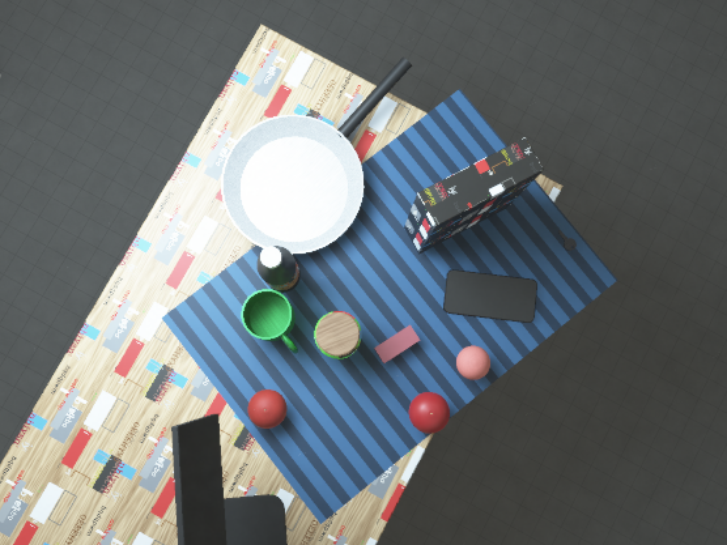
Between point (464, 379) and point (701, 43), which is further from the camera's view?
point (701, 43)

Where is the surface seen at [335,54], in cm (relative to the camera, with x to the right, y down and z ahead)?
(-7.7, -59.6, 229.2)

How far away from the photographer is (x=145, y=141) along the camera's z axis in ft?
7.392

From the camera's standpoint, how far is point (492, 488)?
216.3 cm

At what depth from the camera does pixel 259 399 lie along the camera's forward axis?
4.485ft

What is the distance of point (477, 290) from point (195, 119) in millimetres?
1135

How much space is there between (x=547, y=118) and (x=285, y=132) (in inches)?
41.50

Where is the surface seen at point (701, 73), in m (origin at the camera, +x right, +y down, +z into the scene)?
(0.937, -0.551, 2.306)

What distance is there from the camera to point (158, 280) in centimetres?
144.1

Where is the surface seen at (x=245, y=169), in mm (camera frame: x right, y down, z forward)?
(-205, -179, 1462)

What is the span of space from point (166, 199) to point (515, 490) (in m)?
1.228

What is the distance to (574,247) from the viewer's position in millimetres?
1457

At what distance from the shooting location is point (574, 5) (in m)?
2.322

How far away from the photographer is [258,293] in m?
1.356

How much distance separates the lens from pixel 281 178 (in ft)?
4.794

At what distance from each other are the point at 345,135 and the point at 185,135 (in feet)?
3.106

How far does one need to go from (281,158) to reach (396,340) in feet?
1.226

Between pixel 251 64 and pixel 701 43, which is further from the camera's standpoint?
pixel 701 43

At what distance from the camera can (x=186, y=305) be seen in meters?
1.436

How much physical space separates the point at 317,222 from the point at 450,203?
342 millimetres
